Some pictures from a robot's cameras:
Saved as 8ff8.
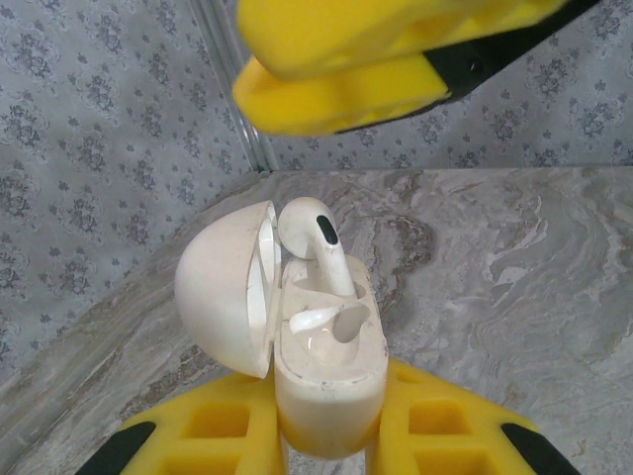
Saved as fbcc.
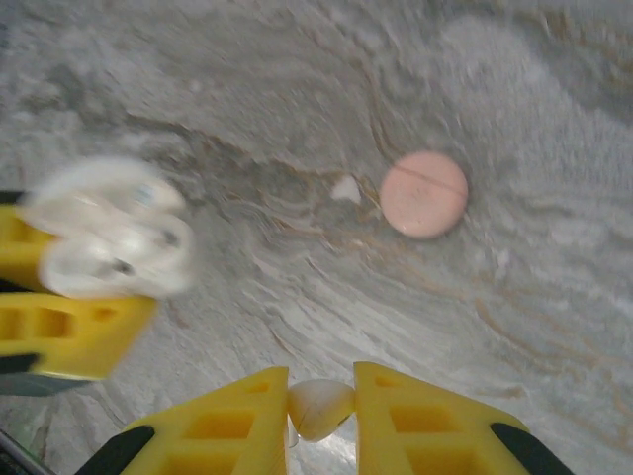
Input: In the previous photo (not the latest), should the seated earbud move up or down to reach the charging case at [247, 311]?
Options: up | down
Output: down
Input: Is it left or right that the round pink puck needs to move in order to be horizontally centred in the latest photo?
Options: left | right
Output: left
